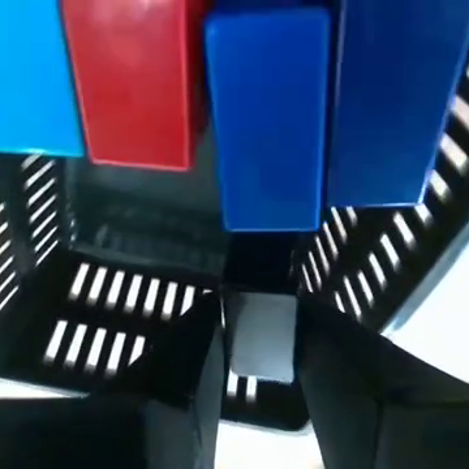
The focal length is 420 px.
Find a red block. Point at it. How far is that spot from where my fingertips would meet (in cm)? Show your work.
Where the fingertips would meet: pixel (265, 306), depth ≈ 10.9 cm
Red block: pixel (133, 38), depth ≈ 5.4 cm
Ahead = object depth − fingertip depth = 5.4 − 10.9 = -5.5 cm
Right of the fingertips ≈ -2.2 cm
Down from the fingertips ≈ -4.3 cm
Distance = √(ahead² + right² + down²) = √((-5.5)² + (-2.2)² + (-4.3)²) = 7.3 cm
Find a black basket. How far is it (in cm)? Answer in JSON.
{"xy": [73, 253], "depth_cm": 16.8}
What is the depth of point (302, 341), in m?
0.093
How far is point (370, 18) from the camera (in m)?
0.052
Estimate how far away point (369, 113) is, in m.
0.060
